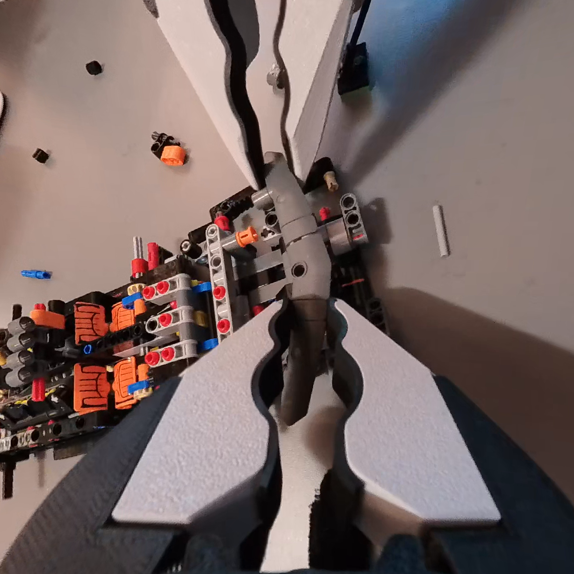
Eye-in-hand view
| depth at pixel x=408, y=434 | 7 centimetres. |
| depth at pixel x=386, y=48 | 21 centimetres. |
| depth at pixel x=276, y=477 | 7 centimetres. |
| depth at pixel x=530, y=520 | 6 centimetres. |
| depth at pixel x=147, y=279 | 19 centimetres. |
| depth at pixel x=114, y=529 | 6 centimetres. |
